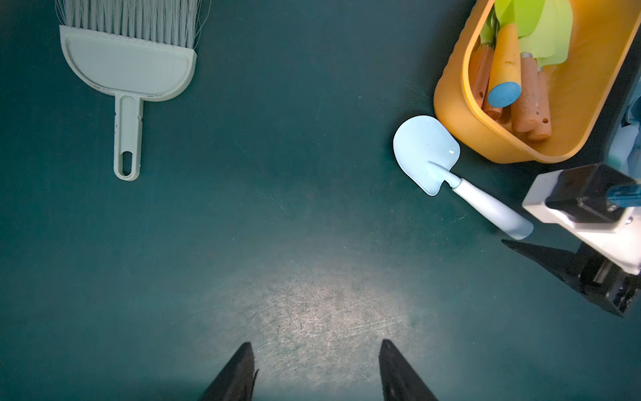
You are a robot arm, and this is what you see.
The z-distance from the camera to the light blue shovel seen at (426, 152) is 27cm.
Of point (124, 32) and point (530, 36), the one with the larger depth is point (530, 36).
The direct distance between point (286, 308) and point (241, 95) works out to 23cm.
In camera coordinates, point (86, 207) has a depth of 23cm.
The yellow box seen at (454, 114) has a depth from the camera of 25cm.
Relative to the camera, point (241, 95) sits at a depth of 25cm.
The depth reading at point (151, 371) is 25cm.
